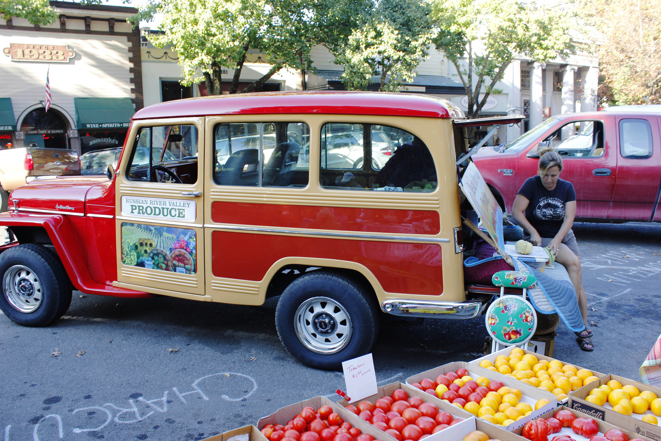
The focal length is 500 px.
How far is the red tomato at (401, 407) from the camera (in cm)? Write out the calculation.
Edges: (390, 409), (410, 405)
Real size ≈ 10.4 cm
Size in pixels = sqrt((410 - 390)^2 + (409 - 405)^2) = 20 px
Distance from the camera = focal length * real size / size in pixels = 500 * 10.4 / 20 = 260.0 cm
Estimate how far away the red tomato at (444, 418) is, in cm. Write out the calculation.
Edges: (434, 418), (454, 418)
Real size ≈ 9.6 cm
Size in pixels = 454 - 434 = 20 px
Distance from the camera = focal length * real size / size in pixels = 500 * 9.6 / 20 = 240.0 cm
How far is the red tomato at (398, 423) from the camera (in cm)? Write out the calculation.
Edges: (390, 419), (402, 430)
Real size ≈ 7.9 cm
Size in pixels = sqrt((402 - 390)^2 + (430 - 419)^2) = 16 px
Distance from the camera = focal length * real size / size in pixels = 500 * 7.9 / 16 = 246.9 cm
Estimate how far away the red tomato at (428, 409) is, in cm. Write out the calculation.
Edges: (418, 407), (438, 412)
Real size ≈ 10.9 cm
Size in pixels = sqrt((438 - 418)^2 + (412 - 407)^2) = 21 px
Distance from the camera = focal length * real size / size in pixels = 500 * 10.9 / 21 = 259.5 cm
